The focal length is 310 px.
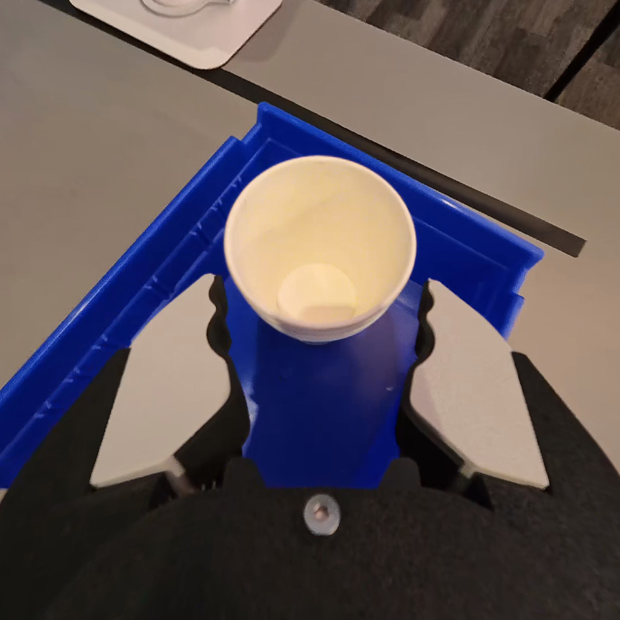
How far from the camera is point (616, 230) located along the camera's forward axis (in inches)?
11.54

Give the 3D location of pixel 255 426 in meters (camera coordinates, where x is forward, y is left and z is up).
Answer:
(0.253, 0.042, -0.093)

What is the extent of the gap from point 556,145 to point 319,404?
1.233 feet

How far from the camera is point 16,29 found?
1.209ft

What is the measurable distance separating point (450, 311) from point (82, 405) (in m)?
0.10

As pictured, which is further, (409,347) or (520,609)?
(409,347)

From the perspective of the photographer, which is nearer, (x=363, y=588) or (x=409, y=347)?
(x=363, y=588)

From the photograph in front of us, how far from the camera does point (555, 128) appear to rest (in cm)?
32.5

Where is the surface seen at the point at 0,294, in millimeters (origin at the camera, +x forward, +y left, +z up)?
(288, 272, 14)

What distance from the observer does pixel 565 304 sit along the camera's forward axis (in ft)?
0.91

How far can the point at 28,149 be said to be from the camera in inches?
12.84

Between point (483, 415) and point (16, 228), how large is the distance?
1.334 ft

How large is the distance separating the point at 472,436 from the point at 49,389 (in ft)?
0.72

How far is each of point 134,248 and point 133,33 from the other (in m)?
0.35

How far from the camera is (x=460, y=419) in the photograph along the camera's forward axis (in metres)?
0.07

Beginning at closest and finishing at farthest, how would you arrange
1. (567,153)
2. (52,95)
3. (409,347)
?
(409,347) < (567,153) < (52,95)

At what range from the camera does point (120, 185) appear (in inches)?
12.39

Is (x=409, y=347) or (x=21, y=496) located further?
(x=409, y=347)

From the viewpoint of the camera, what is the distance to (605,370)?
261 mm

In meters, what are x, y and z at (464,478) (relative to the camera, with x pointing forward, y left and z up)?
(0.061, -0.031, -0.033)

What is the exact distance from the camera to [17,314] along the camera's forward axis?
283 mm

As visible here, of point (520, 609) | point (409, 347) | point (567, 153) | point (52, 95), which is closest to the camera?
point (520, 609)

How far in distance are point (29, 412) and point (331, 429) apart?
0.19 metres
